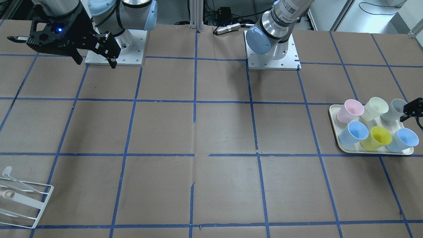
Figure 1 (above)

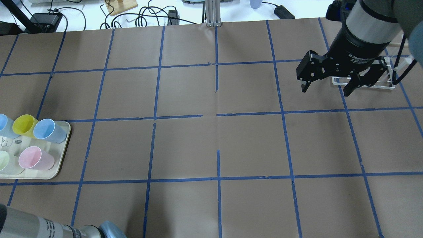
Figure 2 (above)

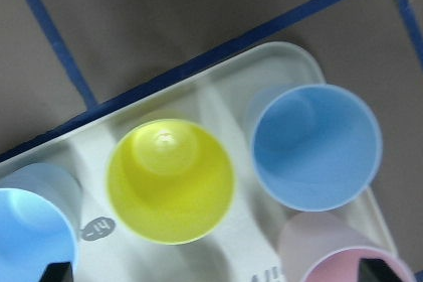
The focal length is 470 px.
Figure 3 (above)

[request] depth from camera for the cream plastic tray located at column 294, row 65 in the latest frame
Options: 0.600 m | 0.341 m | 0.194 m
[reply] 0.341 m
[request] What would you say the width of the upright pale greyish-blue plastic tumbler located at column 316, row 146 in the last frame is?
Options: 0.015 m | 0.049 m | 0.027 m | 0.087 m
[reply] 0.087 m
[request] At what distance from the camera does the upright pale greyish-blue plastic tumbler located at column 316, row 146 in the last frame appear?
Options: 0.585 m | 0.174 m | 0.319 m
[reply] 0.319 m
